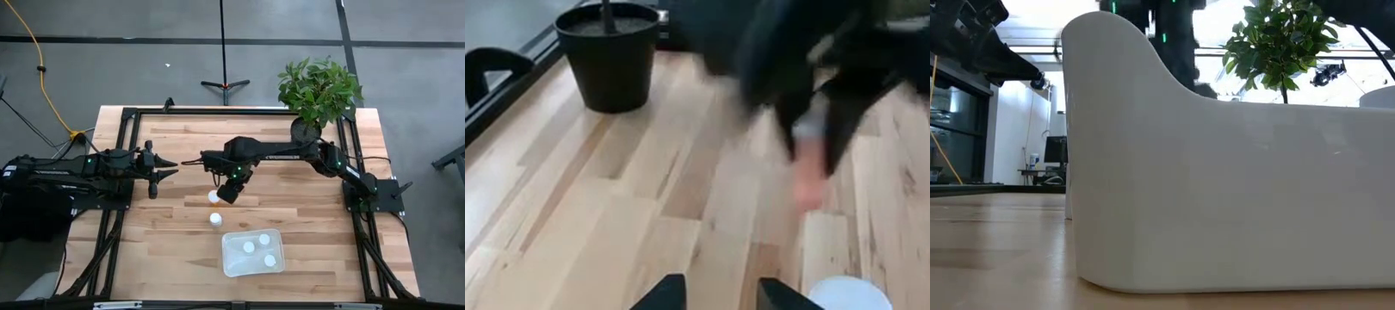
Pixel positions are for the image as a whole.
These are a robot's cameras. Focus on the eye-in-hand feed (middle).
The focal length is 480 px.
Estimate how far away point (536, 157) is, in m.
0.502
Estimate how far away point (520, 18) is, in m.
3.451
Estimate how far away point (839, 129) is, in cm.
26.8
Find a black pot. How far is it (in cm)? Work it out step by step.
Location: (610, 53)
Endpoints: (606, 6), (606, 112)
Size in the image = 112 − 6 = 106 px
True size ≈ 12.1 cm
Depth = focal length × true size ÷ size in the image = 480 × 12.1 ÷ 106 = 54.8 cm
